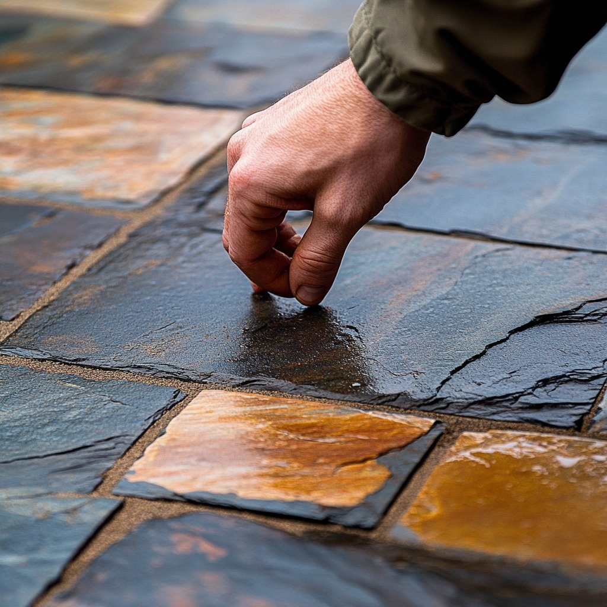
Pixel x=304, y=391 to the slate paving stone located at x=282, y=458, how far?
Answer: roughly 6.4 cm
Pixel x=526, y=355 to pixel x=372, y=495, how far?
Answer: roughly 14.5 cm
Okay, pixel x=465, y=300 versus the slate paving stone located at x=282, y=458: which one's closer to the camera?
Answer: the slate paving stone located at x=282, y=458
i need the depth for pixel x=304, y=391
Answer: roughly 65.1 cm
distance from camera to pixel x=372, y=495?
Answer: roughly 56.9 cm
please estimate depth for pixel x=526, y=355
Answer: roughly 67.2 cm
